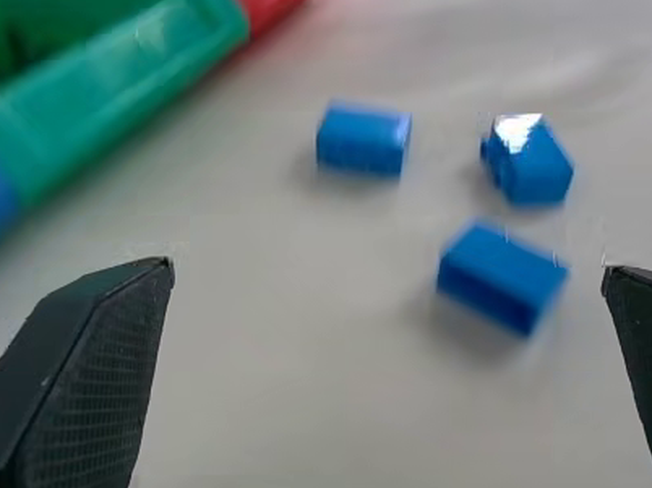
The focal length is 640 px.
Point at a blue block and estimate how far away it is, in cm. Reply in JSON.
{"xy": [501, 278], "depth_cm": 17.5}
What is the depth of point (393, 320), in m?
0.174
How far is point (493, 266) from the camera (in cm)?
17.8
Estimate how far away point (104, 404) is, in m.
0.073
